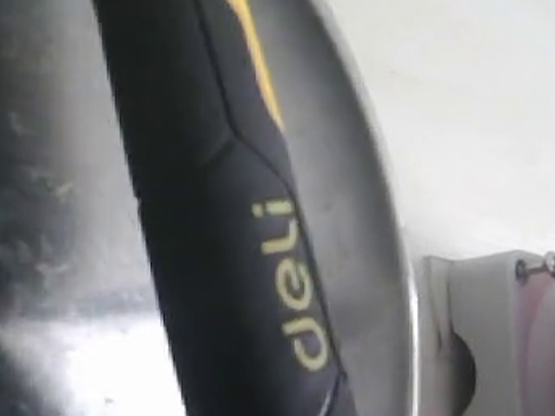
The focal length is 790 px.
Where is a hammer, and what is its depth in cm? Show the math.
Location: (261, 322)
Edges: (179, 374), (332, 334)
Apparent size = √((332 - 179)² + (374 - 334)²) = 158 px
True size ≈ 2.0 cm
Distance = focal length · true size / apparent size = 790 · 2.0 / 158 = 10.0 cm
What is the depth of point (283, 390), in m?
0.09
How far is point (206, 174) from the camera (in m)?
0.10
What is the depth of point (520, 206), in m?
0.27
